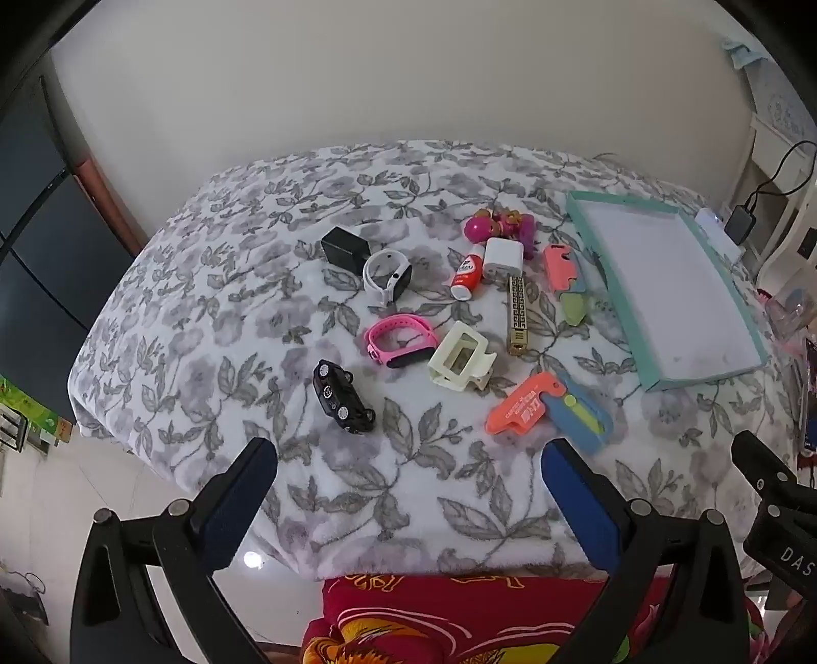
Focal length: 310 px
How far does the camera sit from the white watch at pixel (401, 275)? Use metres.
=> The camera is 0.302 metres from the white watch at pixel (401, 275).
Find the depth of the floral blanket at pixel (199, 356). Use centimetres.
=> It's 32.3 centimetres away.
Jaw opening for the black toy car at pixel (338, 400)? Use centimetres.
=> Just about 3.1 centimetres.
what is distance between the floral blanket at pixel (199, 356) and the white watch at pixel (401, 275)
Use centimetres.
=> Roughly 26.1 centimetres in a straight line.
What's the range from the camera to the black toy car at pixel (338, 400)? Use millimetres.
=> About 239 millimetres from the camera.
